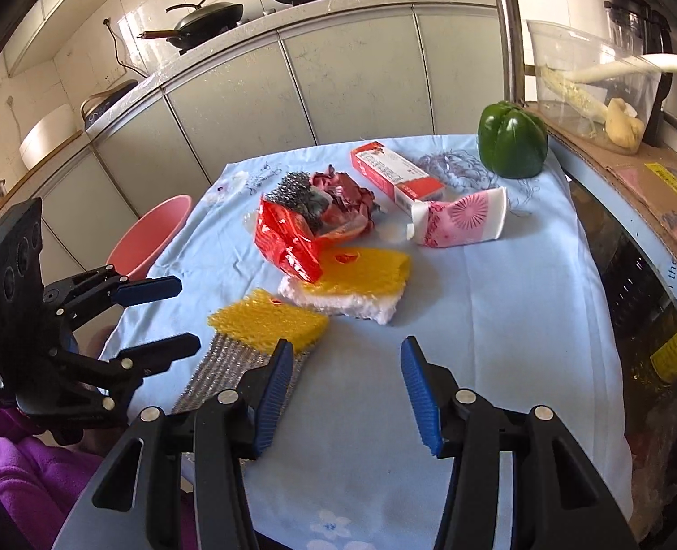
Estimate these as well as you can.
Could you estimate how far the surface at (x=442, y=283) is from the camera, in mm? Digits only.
208
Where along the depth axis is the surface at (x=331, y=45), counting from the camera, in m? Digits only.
0.58
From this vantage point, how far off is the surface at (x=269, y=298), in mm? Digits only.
222
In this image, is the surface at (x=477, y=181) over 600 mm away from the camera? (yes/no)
no
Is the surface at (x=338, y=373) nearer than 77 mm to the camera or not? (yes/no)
no
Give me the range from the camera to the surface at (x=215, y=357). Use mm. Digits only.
195
